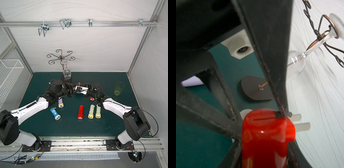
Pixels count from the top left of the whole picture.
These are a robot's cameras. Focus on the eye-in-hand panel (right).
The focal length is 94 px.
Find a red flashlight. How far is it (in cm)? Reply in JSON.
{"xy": [263, 138], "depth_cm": 6.7}
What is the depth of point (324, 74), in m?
0.416
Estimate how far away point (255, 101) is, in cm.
42.1
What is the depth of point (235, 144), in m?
0.078
